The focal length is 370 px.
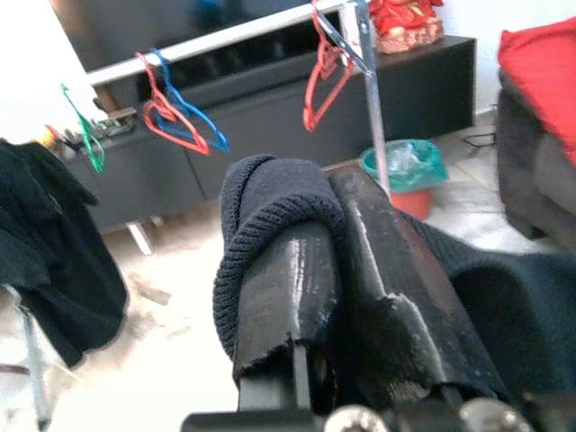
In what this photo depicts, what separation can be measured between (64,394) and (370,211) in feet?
4.589

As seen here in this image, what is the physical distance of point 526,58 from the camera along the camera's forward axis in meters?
0.888

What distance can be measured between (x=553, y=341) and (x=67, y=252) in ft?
3.782

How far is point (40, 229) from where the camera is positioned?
930 millimetres

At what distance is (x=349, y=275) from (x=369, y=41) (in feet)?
2.701

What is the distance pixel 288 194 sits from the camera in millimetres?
64

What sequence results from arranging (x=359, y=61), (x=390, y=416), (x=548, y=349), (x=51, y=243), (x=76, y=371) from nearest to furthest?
(x=390, y=416), (x=548, y=349), (x=359, y=61), (x=51, y=243), (x=76, y=371)

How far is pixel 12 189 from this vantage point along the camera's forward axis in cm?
86.7

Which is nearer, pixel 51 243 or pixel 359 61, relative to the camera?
pixel 359 61

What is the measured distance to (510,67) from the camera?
0.910 metres

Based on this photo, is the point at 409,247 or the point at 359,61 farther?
the point at 359,61

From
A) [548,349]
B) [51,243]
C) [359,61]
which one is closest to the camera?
[548,349]

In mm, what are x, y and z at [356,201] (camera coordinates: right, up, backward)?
(13, 2, -70)

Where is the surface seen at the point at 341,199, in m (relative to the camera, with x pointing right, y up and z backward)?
(0.010, 0.003, -0.072)

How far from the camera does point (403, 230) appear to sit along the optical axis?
0.063 m

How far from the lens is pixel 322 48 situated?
30.23 inches

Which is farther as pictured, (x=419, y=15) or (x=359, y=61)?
(x=419, y=15)

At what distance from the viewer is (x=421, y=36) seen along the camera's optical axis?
1423 mm

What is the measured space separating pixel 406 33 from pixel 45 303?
4.957ft

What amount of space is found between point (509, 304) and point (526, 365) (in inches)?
0.47

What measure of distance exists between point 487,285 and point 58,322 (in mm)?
1153

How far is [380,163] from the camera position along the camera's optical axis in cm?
87.8

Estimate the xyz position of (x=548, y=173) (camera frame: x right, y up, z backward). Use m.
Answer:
(0.661, 0.102, -0.925)
